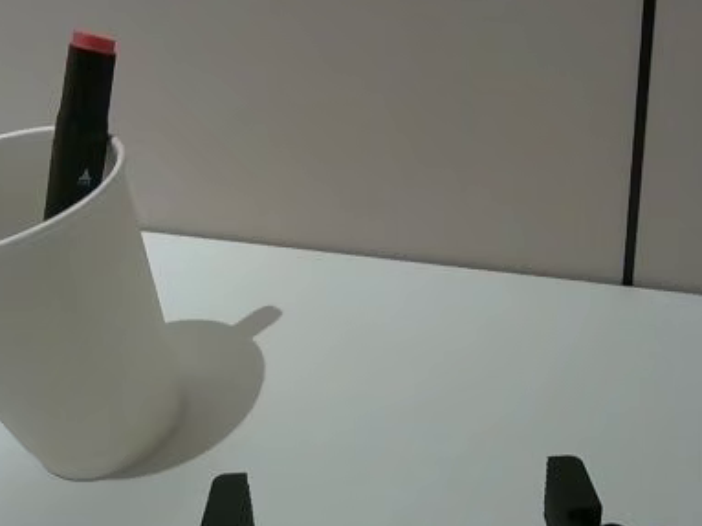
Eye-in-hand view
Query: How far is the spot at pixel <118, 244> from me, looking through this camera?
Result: It's roughly 252 millimeters from the lens.
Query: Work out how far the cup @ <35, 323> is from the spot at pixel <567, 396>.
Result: Roughly 199 millimeters.
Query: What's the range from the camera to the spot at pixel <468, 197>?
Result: Around 344 millimeters.
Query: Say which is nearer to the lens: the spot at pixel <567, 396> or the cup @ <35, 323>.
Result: That's the cup @ <35, 323>.
